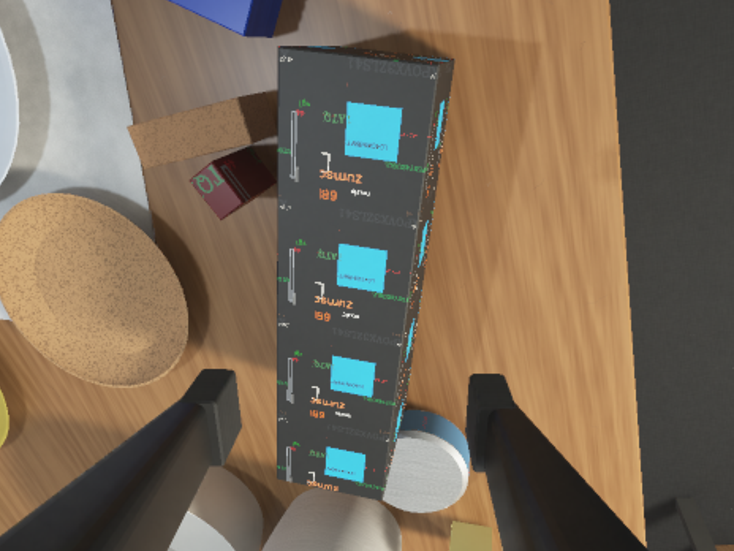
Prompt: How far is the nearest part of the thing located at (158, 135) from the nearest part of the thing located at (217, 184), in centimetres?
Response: 0.3 cm.

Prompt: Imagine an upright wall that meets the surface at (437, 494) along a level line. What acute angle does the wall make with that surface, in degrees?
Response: 90 deg.

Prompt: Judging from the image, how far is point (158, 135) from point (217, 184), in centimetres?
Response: 5.0 cm.

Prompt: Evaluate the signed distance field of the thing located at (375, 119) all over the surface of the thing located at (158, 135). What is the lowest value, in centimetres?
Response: 3.9 cm.

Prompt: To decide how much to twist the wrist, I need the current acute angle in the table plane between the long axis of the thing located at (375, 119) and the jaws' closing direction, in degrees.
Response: 84 deg.

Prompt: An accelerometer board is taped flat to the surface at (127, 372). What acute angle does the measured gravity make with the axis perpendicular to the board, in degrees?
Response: 34 deg.

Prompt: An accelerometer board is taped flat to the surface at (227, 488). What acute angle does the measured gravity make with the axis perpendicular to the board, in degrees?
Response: 78 deg.

